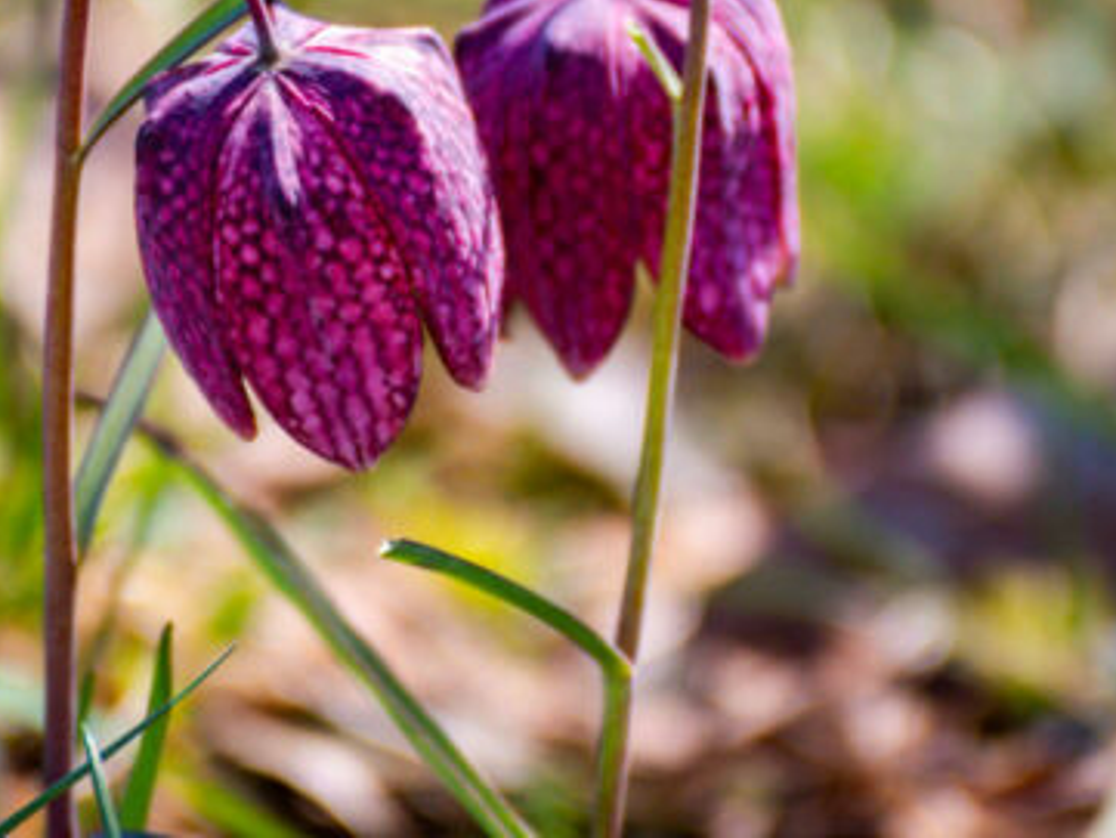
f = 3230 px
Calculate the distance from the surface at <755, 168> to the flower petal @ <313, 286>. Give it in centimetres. They're about 5.4 cm apart.
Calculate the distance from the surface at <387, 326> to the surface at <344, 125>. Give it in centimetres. They're about 1.9 cm apart.
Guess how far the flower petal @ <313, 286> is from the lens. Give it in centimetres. I'd estimate 29.6 cm.
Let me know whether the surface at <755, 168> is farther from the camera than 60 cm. no
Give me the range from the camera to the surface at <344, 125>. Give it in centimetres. I'd estimate 29.6 cm.
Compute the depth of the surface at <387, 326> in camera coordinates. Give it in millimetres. Depth: 299 mm.
